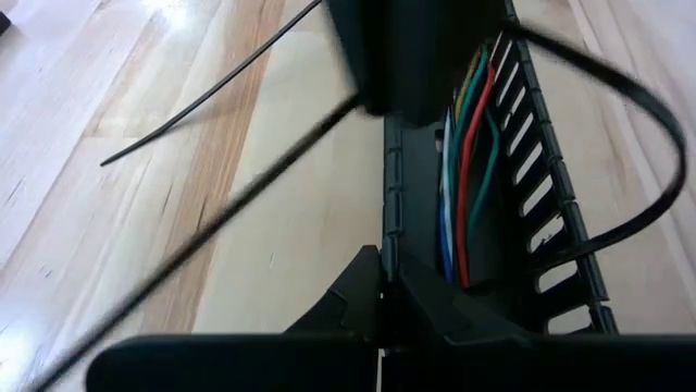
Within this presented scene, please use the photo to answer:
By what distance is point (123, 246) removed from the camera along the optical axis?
0.520 feet

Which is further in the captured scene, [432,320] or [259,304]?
[259,304]

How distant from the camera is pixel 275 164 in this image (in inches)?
6.95

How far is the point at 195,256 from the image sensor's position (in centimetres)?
15.4

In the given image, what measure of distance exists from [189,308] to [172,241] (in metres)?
0.034

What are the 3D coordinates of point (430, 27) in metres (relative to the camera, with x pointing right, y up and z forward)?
(0.013, 0.028, 0.056)

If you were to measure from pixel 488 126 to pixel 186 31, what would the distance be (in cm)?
20.6

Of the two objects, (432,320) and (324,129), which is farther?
(324,129)

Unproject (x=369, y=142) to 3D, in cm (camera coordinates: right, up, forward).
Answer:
(0.9, 2.9, 18.0)

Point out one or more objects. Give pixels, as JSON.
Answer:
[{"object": "cables", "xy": [465, 163]}]

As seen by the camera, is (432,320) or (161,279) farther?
(161,279)

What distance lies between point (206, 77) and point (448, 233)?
0.168 m

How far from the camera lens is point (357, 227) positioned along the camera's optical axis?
157mm

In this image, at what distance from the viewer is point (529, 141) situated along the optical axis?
145 millimetres

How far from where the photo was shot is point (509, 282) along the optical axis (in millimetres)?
141

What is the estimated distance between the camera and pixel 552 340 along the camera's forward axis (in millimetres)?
35

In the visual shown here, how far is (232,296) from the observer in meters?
0.144

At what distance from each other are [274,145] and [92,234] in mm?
94
